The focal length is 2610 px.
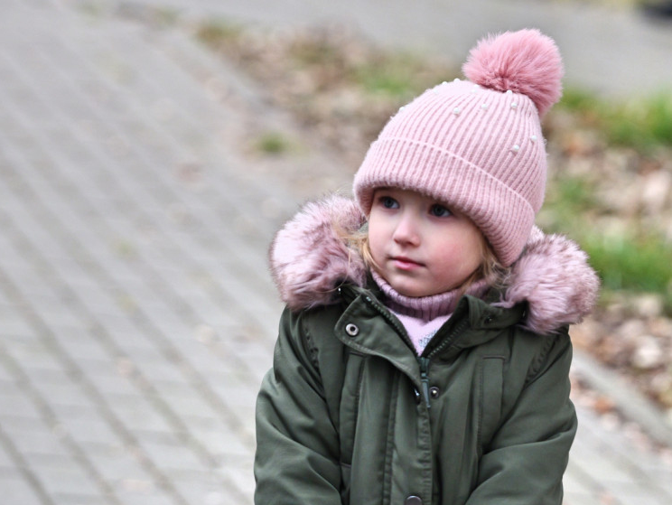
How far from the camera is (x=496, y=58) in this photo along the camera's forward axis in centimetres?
504

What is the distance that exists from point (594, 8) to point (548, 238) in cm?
1765

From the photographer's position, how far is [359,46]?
18.1m

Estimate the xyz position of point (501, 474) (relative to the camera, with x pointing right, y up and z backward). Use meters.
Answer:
(0.30, -0.41, -4.79)

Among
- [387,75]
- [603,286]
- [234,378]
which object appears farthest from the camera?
[387,75]

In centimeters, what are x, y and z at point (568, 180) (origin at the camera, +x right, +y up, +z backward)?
(126, 39, -1419)

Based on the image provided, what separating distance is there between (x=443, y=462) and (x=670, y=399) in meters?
5.63

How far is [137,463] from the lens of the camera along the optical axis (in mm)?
8428

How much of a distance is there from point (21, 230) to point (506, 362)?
22.6 feet

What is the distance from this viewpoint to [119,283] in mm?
10991

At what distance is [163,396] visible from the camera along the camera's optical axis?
9365mm

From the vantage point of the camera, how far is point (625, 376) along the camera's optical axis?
1071cm

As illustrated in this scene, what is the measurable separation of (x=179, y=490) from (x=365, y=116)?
25.7ft

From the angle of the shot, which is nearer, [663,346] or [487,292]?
[487,292]

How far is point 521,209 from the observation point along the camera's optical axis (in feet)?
16.4

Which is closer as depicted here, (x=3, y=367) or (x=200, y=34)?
(x=3, y=367)

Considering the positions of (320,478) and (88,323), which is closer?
(320,478)

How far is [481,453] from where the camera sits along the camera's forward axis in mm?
4902

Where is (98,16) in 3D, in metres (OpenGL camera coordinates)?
(-1.60, 1.58, -17.55)

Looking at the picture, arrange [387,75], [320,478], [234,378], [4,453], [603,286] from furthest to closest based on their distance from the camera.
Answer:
1. [387,75]
2. [603,286]
3. [234,378]
4. [4,453]
5. [320,478]

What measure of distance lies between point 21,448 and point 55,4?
9.62 metres

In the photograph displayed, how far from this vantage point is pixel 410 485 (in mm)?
4719

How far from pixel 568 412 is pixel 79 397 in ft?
14.3
